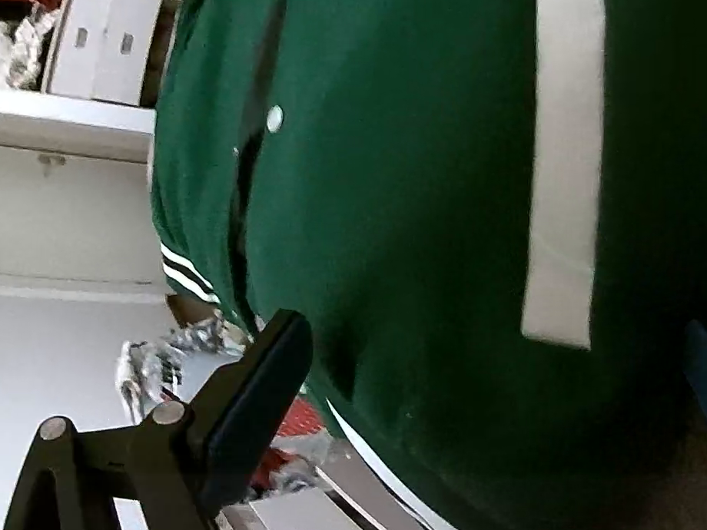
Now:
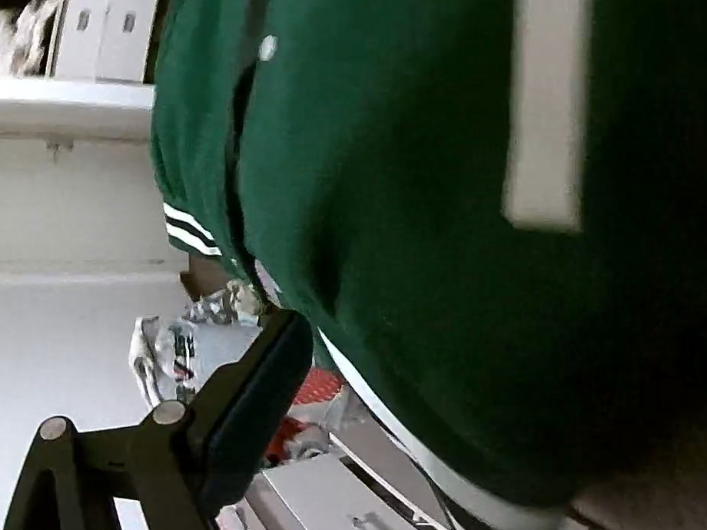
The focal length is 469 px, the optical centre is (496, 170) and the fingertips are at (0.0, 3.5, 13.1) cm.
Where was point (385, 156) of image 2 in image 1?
[403, 257]
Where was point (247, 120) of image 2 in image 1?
[253, 188]
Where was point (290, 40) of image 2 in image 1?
[299, 118]
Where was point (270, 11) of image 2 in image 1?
[276, 79]
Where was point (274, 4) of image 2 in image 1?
[281, 73]
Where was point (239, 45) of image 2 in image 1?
[244, 108]
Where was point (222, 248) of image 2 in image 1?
[222, 299]
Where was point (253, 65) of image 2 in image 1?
[260, 133]
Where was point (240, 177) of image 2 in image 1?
[245, 240]
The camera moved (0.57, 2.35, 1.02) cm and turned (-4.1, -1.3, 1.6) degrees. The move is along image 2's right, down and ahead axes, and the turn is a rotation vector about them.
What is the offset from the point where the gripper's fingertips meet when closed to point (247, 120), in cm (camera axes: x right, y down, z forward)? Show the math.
Match in image 1: (253, 188)
Lens distortion: too large to triangulate
Estimated depth ≈ 22.8 cm
Right of the camera ≈ -13.6 cm
Down from the camera ≈ -2.7 cm
Offset = (right, down, depth) - fingertips = (-13.6, -2.7, 22.8) - (0.0, 3.5, 13.1) = (-13.6, -6.2, 9.7) cm
Between the fingers? no
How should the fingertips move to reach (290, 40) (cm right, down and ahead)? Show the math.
Match in image 1: (299, 118)
Lens distortion: too large to triangulate
Estimated depth ≈ 18.9 cm
Right of the camera ≈ -9.2 cm
Down from the camera ≈ -5.8 cm
Offset = (right, down, depth) - fingertips = (-9.2, -5.8, 18.9) - (0.0, 3.5, 13.1) = (-9.2, -9.3, 5.8) cm
Between the fingers? no
